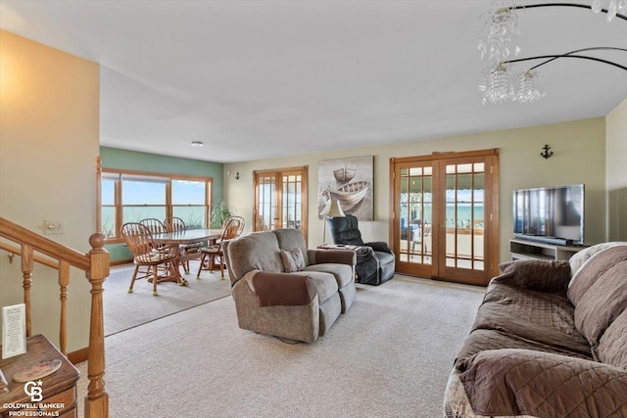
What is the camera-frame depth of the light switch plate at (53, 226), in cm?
227.0
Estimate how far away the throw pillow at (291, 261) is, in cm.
328.7
